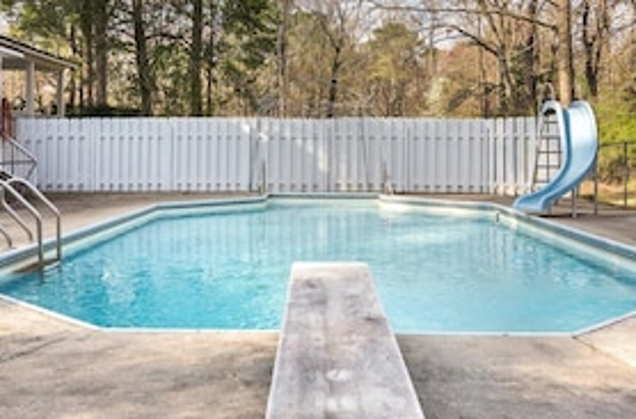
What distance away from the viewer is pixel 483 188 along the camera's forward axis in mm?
16137

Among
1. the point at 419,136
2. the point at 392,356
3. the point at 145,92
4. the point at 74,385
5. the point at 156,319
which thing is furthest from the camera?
the point at 145,92

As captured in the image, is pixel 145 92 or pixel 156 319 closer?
pixel 156 319

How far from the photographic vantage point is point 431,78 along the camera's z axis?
29214 mm

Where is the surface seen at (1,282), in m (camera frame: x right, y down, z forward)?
(-2.86, 0.65, 6.57)

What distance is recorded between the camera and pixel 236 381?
11.3ft

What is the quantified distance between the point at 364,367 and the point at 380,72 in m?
26.5

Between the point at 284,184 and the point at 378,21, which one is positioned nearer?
the point at 284,184

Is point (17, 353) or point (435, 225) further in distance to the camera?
point (435, 225)

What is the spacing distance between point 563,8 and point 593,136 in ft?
18.2

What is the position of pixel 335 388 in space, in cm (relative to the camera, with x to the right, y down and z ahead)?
(5, 56, 237)

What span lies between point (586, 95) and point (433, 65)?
9320 millimetres

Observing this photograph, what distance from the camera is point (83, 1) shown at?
20.8 metres

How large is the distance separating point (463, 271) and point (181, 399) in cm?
555

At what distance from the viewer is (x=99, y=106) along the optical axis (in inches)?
782

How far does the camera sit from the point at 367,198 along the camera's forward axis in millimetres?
14750

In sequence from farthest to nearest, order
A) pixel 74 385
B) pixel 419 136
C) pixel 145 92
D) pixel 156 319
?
pixel 145 92 → pixel 419 136 → pixel 156 319 → pixel 74 385

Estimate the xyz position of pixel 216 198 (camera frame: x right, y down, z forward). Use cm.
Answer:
(-196, -24, 1400)

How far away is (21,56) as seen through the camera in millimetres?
14802

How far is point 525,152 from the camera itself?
1582 cm

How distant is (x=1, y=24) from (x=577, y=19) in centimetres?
1846

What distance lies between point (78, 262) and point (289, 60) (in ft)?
70.3

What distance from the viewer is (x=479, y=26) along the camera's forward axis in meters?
22.6
